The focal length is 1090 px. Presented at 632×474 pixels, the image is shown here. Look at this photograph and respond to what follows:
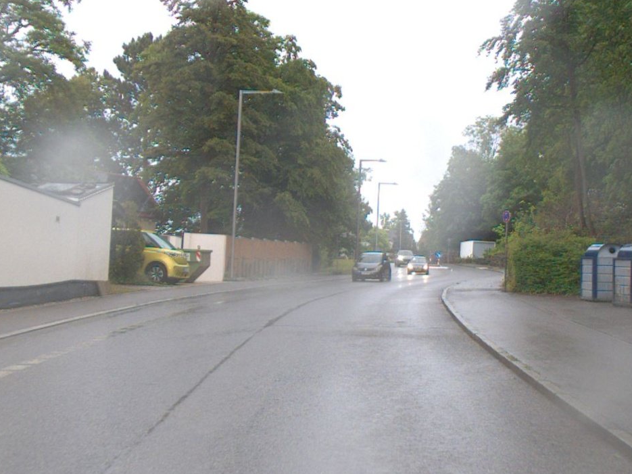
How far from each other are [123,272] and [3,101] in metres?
15.7

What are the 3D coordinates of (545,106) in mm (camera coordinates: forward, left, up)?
(43075, -9099, 4929)

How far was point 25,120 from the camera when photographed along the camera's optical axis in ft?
160

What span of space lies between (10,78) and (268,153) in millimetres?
17097

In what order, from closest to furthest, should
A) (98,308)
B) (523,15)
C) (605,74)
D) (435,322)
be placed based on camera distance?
1. (435,322)
2. (98,308)
3. (523,15)
4. (605,74)

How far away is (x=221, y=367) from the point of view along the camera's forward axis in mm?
13823

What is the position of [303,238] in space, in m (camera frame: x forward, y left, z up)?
(75.41, 0.89, -0.10)

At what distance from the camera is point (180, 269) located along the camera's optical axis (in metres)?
39.0

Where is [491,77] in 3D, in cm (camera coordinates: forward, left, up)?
(4460, -718, 622)

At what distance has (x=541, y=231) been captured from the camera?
43.5 m

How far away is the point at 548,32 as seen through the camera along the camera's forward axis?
139 ft

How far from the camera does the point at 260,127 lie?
6315 cm

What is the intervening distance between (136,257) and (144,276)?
74 cm

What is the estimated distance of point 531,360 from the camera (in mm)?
14392

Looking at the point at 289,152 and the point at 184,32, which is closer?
the point at 184,32

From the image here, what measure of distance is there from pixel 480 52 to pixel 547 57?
16.1ft

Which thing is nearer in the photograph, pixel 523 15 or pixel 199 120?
pixel 523 15

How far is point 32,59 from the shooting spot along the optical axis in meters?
45.6

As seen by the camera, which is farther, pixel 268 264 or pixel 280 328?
pixel 268 264

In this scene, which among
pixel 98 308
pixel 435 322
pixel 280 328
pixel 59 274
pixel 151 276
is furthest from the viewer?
pixel 151 276

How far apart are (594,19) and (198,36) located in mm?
24550

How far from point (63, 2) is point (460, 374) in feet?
130

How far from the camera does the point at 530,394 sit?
38.7 feet
